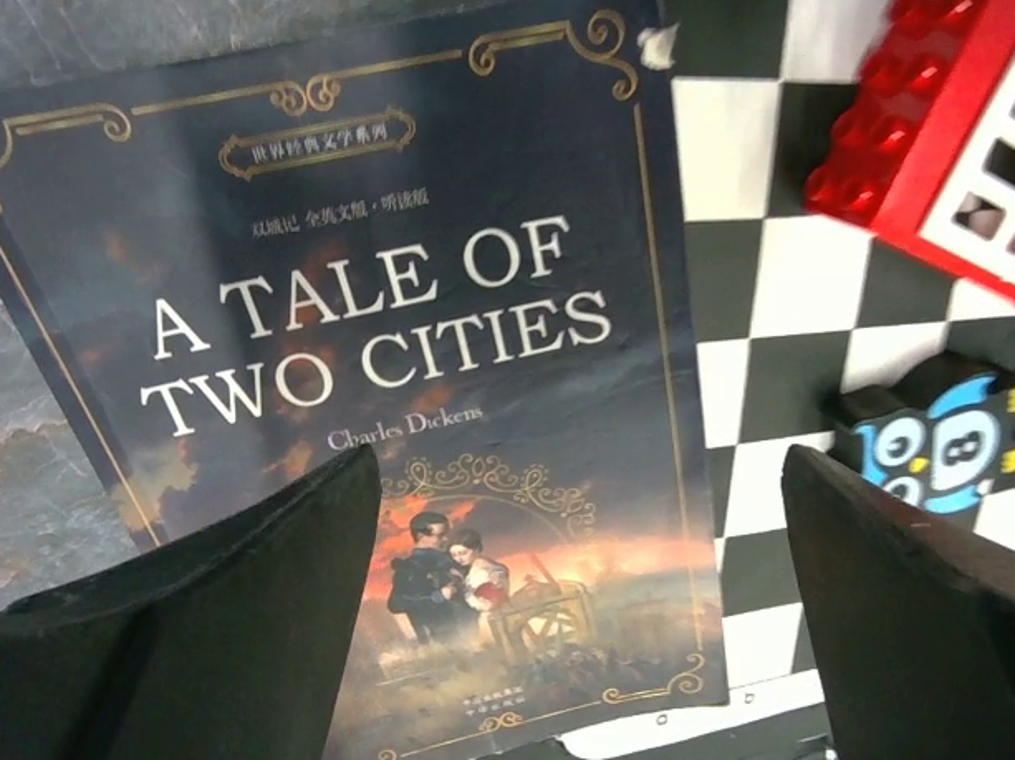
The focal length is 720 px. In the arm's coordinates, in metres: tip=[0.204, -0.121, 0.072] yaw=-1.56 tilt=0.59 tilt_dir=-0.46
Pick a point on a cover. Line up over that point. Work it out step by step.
Cover: pixel (328, 240)
Spot straight below the gripper: (542, 402)
Offset right in the image ≈ -0.046 m
Offset up in the image ≈ 0.043 m
Image right, in the arm's axes = (cos(yaw), sin(yaw)) = (cos(-1.56), sin(-1.56)) = (0.011, -1.000)
Image up, in the arm's axes = (-sin(yaw), cos(yaw)) = (1.000, 0.011)
Move = offset right × image right + offset up × image up = -0.046 × (0.011, -1.000) + 0.043 × (1.000, 0.011) = (0.042, 0.046) m
New position = tip + move = (0.204, -0.121) + (0.042, 0.046) = (0.246, -0.075) m
Length of the move = √(0.042² + 0.046²) = 0.062 m
Lined up already (within 0.02 m)? 0.062 ≥ 0.02, so no
